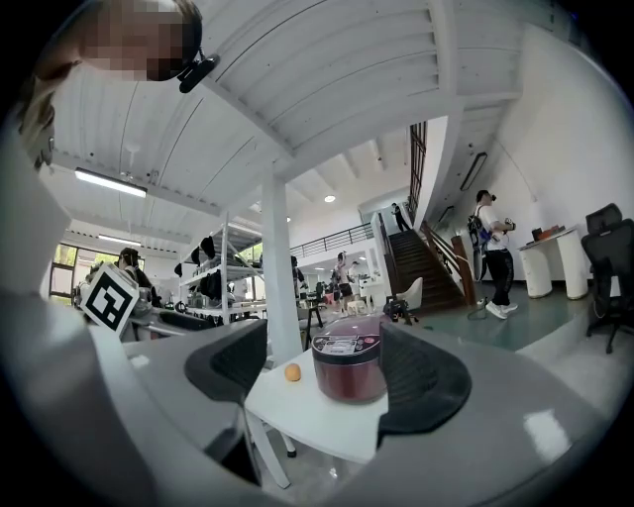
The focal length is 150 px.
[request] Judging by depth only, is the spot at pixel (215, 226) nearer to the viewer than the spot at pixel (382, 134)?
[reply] no
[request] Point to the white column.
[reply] (280, 278)
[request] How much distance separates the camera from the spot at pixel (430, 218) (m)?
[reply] 4.12 m
